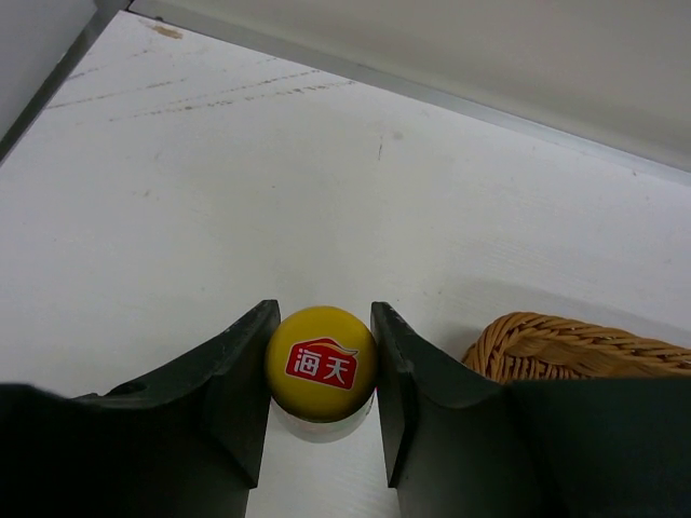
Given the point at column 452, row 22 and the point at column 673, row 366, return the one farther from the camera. the point at column 452, row 22
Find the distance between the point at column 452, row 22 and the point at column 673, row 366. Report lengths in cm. 29.8 cm
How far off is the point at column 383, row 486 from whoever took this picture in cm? 27.9 cm
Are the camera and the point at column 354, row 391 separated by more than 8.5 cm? yes
